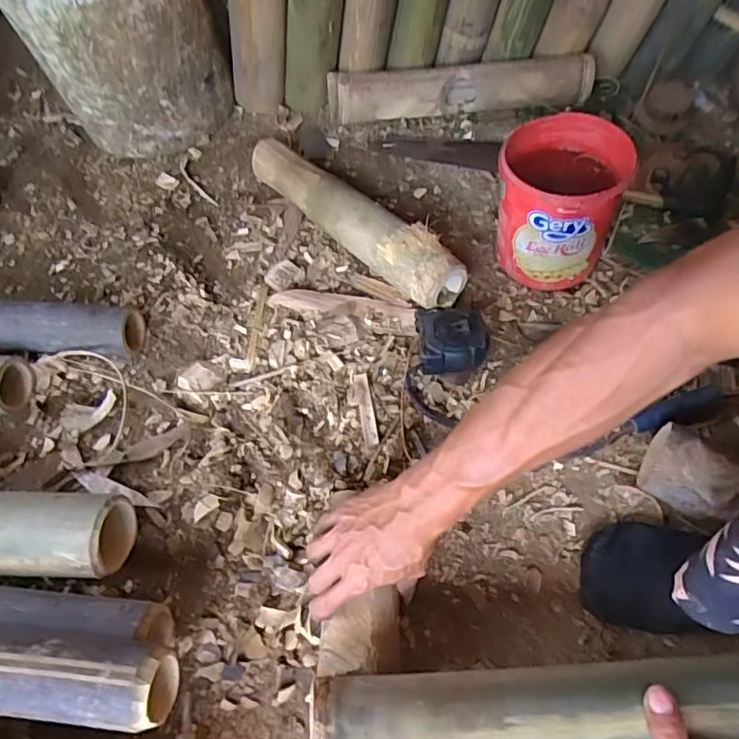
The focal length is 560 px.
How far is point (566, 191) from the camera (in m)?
0.611
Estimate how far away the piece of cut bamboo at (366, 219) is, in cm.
74.6
